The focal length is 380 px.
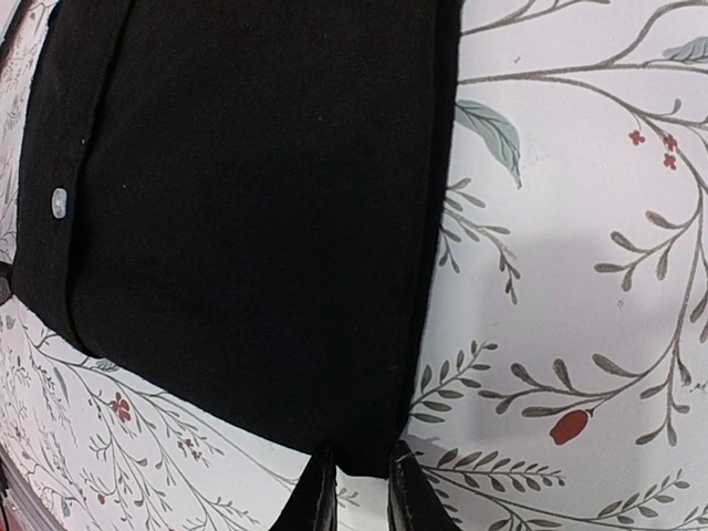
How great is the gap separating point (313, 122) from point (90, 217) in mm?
96

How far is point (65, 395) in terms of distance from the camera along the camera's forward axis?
16.9 centimetres

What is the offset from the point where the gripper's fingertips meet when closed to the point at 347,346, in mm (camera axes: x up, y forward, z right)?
(31, 0, -3)

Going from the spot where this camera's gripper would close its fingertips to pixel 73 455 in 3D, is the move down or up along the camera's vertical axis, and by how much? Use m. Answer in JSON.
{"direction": "down", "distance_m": 0.070}

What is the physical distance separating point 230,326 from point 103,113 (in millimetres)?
99

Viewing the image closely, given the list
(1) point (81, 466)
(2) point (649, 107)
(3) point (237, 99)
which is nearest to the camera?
(2) point (649, 107)

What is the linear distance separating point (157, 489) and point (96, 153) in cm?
14.9

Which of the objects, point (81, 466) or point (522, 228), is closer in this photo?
point (522, 228)

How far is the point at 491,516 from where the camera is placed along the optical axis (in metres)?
0.085

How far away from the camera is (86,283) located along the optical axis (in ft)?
0.393

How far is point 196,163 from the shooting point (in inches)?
4.09

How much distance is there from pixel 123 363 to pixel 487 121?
0.144 metres

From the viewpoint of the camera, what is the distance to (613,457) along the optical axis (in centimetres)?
7.4

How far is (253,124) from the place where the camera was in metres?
0.098

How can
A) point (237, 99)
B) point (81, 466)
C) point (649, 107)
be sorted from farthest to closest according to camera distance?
point (81, 466), point (237, 99), point (649, 107)

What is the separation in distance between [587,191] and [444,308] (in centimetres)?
4.6

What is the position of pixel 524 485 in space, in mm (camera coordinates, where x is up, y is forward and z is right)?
(-60, 82, 45)

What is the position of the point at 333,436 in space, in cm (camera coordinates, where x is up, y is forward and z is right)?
(-4.7, 9.6, -0.6)

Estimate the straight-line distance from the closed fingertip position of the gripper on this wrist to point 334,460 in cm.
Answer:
0.7

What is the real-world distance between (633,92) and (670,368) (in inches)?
2.78

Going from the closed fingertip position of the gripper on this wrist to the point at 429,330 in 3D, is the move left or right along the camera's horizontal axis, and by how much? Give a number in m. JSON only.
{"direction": "right", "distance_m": 0.017}

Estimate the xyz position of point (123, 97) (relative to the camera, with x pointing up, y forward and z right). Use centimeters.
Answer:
(6.1, 11.2, -8.6)

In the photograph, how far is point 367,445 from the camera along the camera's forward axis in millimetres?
94

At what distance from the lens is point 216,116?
0.101m

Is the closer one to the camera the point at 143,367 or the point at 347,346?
the point at 347,346

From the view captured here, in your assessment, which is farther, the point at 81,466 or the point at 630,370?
the point at 81,466

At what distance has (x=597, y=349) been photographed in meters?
0.077
